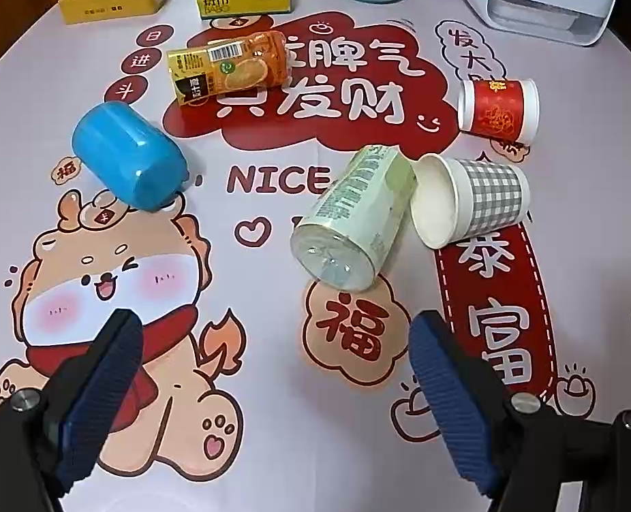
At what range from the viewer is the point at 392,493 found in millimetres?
239

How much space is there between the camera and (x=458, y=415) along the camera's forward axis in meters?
0.087

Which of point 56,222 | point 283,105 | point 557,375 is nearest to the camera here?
point 557,375

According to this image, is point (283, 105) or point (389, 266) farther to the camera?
point (283, 105)

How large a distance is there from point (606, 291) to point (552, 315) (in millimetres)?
73

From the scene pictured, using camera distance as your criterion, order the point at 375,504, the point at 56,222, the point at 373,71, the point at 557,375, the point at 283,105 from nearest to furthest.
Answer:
1. the point at 375,504
2. the point at 557,375
3. the point at 56,222
4. the point at 283,105
5. the point at 373,71

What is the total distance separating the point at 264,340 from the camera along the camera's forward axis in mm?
292

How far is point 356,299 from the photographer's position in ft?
1.022

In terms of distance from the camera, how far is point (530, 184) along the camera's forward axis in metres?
0.377

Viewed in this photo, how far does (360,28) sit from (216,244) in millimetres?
380

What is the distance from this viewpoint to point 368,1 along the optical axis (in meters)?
0.555

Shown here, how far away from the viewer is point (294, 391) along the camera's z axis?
27.4 centimetres

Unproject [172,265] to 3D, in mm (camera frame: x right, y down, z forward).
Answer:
(-112, 9, 319)

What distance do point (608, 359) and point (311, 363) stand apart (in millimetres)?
252

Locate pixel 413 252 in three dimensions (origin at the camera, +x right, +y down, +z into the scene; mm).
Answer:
(79, -2, 334)

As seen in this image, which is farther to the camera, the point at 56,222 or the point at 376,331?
the point at 56,222

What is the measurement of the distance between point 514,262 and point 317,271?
17.1 centimetres

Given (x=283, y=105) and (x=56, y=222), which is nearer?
(x=56, y=222)

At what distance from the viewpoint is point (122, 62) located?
1.537ft

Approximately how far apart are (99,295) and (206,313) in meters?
0.091

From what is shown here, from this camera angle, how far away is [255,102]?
423 mm

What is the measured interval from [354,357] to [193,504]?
14.8 centimetres

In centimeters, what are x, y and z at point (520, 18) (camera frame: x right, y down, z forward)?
(33.2, -35.3, 52.0)
